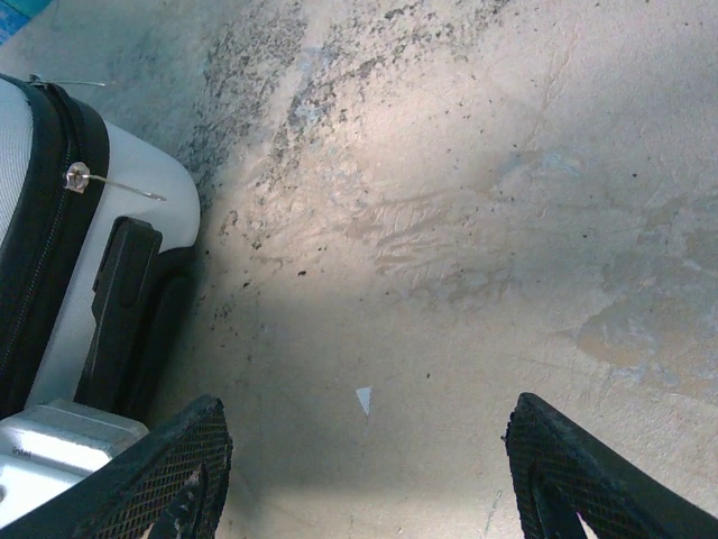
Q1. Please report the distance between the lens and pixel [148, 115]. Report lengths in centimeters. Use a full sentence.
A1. Seen from the camera, pixel [148, 115] lies at a depth of 36.9 cm.

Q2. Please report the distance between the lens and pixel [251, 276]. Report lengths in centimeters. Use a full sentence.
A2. Seen from the camera, pixel [251, 276] lies at a depth of 27.8 cm.

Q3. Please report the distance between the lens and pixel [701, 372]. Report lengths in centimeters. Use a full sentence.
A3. Seen from the camera, pixel [701, 372] lies at a depth of 16.0 cm.

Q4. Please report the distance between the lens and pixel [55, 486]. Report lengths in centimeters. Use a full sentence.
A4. Seen from the camera, pixel [55, 486] lies at a depth of 13.1 cm.

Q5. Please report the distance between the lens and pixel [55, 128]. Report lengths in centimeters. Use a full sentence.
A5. Seen from the camera, pixel [55, 128] lies at a depth of 20.0 cm.

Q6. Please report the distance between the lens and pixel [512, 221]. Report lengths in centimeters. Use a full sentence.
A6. Seen from the camera, pixel [512, 221] lies at a depth of 20.4 cm.

